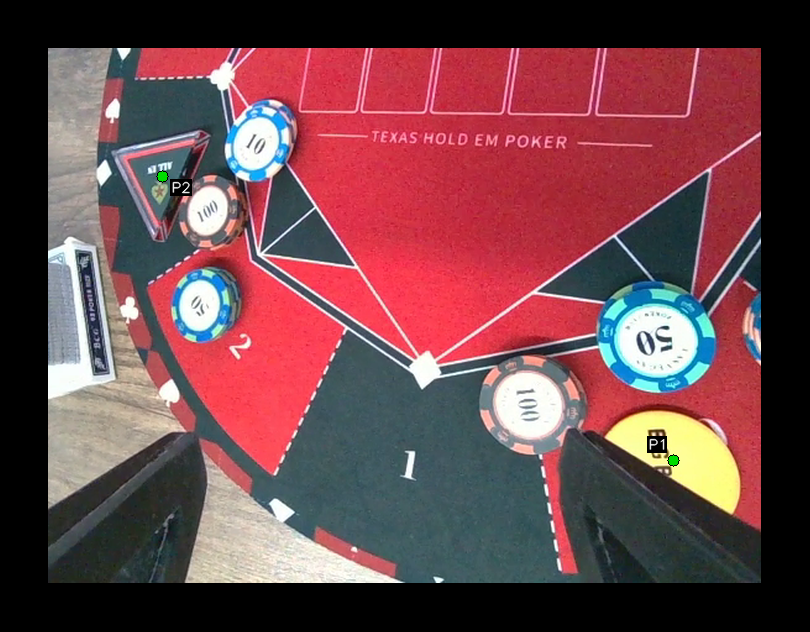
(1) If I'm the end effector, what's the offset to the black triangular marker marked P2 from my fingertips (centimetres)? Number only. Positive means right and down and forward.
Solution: -13.0, -1.0, +21.4
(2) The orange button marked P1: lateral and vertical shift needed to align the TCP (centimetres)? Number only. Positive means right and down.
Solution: +11.4, +6.8
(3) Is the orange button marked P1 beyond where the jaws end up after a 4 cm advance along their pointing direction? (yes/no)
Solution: yes
